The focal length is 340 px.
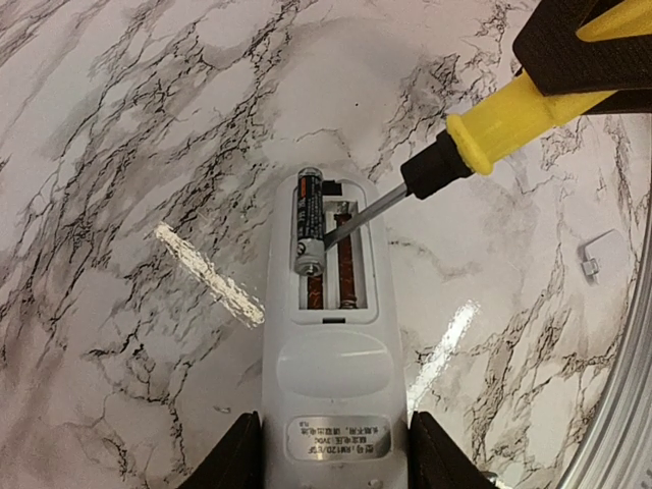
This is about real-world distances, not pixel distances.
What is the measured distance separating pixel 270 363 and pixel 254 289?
0.058 m

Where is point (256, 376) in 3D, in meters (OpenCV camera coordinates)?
(-0.032, 0.053, 0.137)

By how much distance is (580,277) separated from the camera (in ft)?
0.586

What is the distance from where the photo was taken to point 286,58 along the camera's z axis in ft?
0.597

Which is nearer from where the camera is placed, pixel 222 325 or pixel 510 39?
pixel 222 325

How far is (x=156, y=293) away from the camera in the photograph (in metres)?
0.139

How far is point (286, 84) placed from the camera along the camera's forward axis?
0.177 metres

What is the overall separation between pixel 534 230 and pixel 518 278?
3.4 centimetres

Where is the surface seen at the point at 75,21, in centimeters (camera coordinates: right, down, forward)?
(-19.4, -17.4, 16.9)

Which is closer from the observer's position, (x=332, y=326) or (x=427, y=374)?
(x=332, y=326)

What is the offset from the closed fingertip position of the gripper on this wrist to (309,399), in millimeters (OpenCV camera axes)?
(-7, -14, -8)

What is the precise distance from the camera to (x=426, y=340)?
15.3 centimetres

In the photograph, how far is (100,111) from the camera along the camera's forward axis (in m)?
0.155

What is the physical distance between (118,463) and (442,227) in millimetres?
195

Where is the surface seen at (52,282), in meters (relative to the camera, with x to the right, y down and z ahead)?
(-0.137, 0.015, 0.130)

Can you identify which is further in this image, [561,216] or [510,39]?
[510,39]

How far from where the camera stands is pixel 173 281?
14.1cm

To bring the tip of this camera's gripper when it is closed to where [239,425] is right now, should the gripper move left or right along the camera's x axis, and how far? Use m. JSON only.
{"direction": "left", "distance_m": 0.026}

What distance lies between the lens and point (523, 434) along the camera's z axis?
148 millimetres

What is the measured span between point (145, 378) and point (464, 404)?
5.83 inches

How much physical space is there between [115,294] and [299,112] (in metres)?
0.130

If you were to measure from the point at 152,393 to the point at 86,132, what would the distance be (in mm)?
143

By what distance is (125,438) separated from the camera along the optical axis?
119 millimetres

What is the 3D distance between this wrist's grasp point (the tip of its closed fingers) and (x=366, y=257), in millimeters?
55

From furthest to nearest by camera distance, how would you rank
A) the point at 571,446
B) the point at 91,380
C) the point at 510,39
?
1. the point at 510,39
2. the point at 571,446
3. the point at 91,380

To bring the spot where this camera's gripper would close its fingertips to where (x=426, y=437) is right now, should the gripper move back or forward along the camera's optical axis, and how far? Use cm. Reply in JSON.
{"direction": "back", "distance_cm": 1.8}

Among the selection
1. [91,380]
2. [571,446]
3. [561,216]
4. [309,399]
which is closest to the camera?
[309,399]
